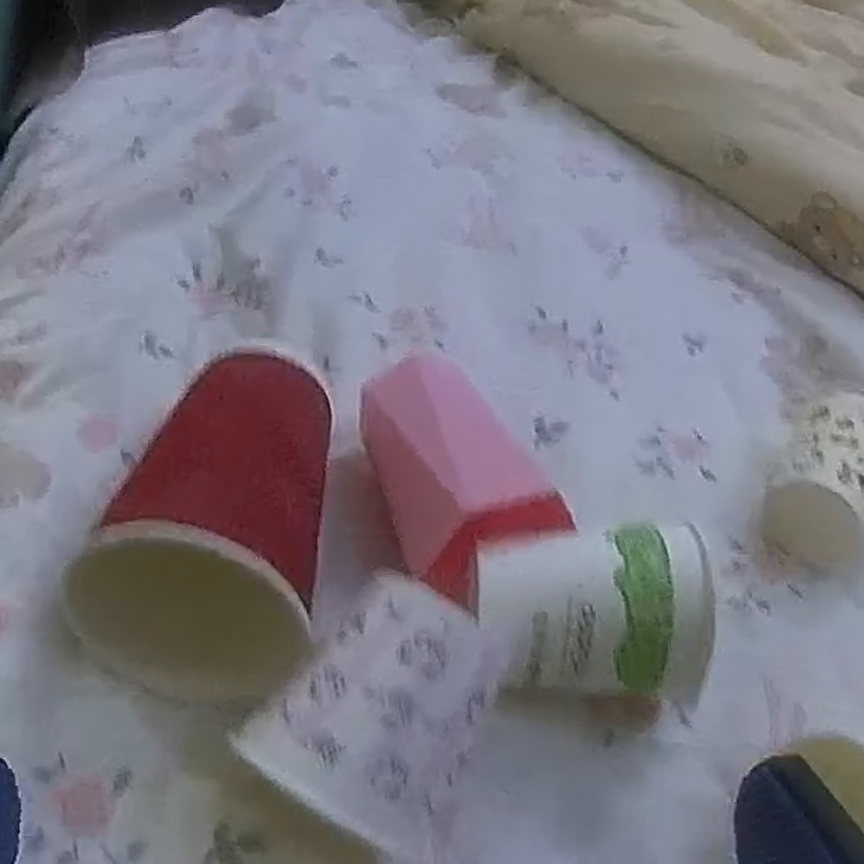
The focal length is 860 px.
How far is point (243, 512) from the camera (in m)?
0.267
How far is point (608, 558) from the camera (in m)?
0.293
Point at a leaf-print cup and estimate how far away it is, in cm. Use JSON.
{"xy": [365, 737], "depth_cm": 23.6}
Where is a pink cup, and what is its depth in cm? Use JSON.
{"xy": [457, 484], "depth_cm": 30.6}
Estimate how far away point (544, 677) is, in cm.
29.8
